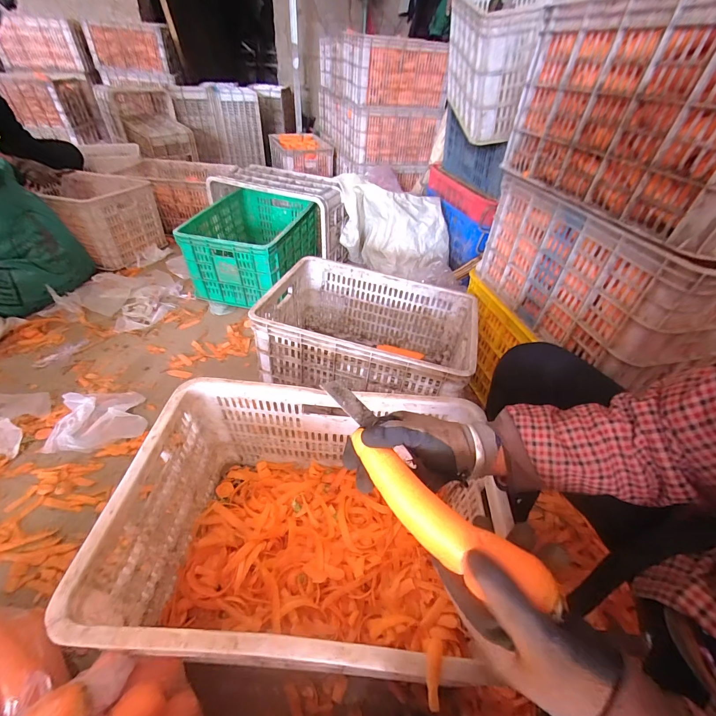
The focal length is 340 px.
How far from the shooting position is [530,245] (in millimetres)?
743

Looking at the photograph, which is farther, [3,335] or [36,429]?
[3,335]

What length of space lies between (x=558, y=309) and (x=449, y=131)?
3.936 ft

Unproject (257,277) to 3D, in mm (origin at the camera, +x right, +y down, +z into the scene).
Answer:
(-345, -275, 1152)

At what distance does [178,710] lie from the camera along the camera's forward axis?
15.50 inches

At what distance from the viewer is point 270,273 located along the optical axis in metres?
1.134

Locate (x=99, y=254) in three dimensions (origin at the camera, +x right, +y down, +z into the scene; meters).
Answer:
(-1.027, -0.413, 1.333)

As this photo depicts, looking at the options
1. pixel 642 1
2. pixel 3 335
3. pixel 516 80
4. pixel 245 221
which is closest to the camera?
pixel 642 1

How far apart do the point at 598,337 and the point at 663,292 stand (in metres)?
0.128

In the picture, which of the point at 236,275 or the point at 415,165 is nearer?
the point at 236,275

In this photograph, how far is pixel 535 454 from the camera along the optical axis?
1.139ft

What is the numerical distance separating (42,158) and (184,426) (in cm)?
191.2

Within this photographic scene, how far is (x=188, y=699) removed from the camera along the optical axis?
0.411 metres

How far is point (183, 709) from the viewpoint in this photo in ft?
1.303

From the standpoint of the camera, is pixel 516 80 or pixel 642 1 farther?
pixel 516 80

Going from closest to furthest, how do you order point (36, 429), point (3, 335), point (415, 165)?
point (36, 429), point (3, 335), point (415, 165)

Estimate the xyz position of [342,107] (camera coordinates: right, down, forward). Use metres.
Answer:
(-0.099, -1.632, 2.183)

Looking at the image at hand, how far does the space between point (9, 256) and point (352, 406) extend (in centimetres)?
128.7

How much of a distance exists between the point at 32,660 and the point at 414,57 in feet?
7.903

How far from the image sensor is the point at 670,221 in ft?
1.553

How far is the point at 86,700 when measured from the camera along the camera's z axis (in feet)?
1.150

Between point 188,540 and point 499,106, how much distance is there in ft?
4.322

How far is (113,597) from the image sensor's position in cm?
43.6
